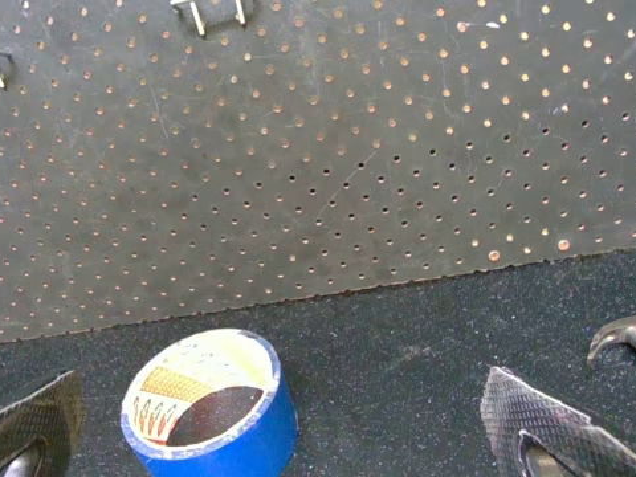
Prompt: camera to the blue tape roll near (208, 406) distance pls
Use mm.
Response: 285 millimetres

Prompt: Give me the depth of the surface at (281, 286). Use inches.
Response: 14.2 inches

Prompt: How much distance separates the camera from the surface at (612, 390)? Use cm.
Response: 25.1 centimetres

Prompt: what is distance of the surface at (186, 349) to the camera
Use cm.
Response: 27.9 centimetres

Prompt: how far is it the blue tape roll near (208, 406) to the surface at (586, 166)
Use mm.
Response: 305 millimetres

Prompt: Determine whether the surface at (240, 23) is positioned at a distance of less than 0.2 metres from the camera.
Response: no

